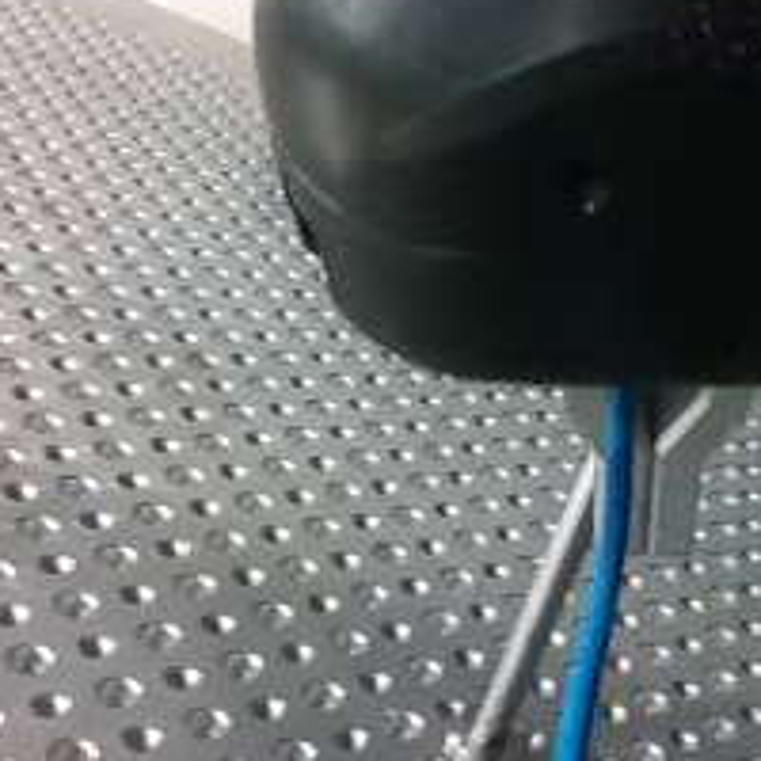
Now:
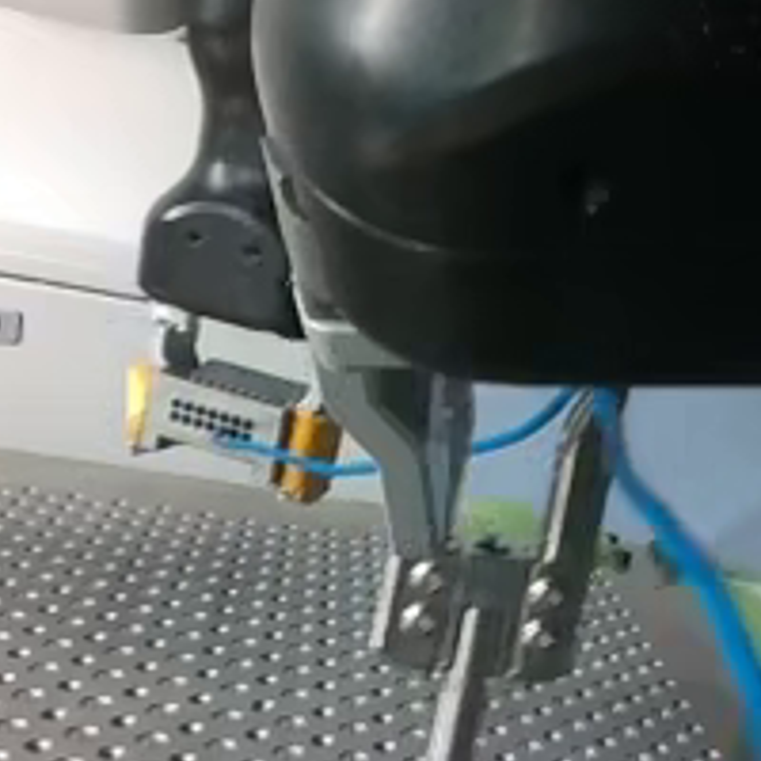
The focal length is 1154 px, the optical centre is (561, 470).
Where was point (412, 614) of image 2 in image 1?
hidden
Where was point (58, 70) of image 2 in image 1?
out of view
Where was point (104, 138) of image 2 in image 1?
out of view
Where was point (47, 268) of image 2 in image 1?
out of view
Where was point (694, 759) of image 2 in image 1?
out of view
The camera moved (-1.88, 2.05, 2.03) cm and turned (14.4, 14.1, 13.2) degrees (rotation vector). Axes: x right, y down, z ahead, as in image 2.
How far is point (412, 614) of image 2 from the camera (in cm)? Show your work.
Same point in image 1: hidden, so can't triangulate
Depth ~ 17.8 cm
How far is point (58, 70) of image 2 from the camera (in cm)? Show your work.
Same point in image 1: out of view, so can't triangulate
Depth ~ 117.6 cm
